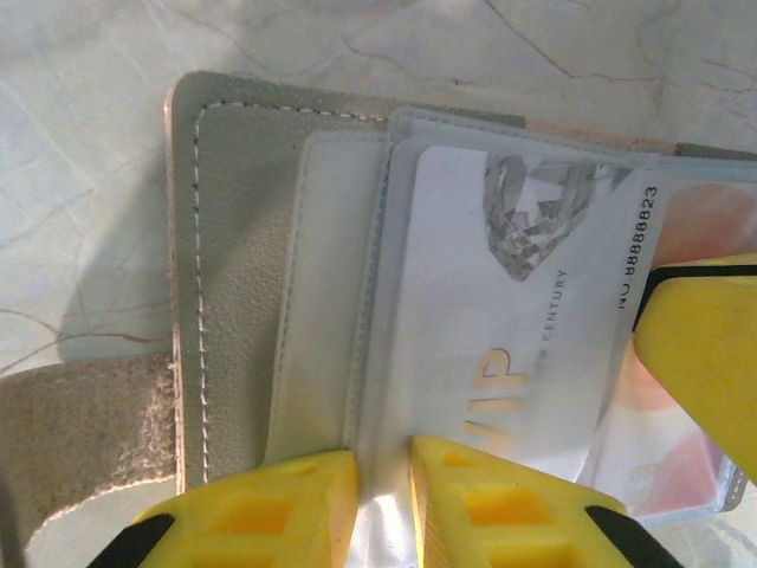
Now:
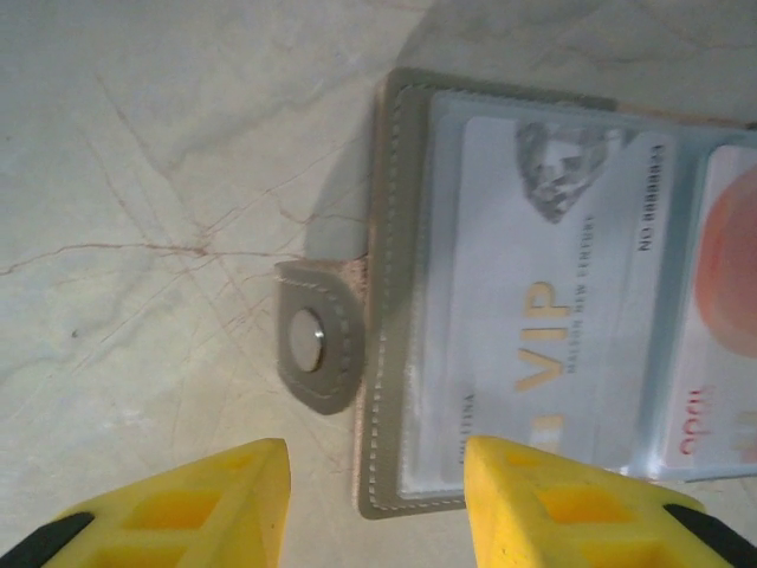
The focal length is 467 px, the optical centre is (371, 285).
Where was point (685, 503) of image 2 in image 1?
on the gripper
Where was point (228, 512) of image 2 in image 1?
on the gripper
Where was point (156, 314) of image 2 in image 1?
out of view
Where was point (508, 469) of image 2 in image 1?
on the gripper
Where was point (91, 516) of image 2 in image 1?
on the gripper
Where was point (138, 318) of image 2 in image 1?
out of view
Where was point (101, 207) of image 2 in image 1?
out of view
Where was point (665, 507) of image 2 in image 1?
on the gripper
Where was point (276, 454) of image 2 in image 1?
on the gripper
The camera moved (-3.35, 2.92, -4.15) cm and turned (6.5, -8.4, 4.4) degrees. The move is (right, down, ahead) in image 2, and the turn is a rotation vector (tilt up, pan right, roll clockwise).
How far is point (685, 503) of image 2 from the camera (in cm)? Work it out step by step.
In image 1: it moves with the camera, so can't triangulate
Estimated depth ≈ 6.3 cm
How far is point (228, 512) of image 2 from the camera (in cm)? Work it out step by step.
In image 1: it moves with the camera, so can't triangulate
Estimated depth ≈ 6.3 cm
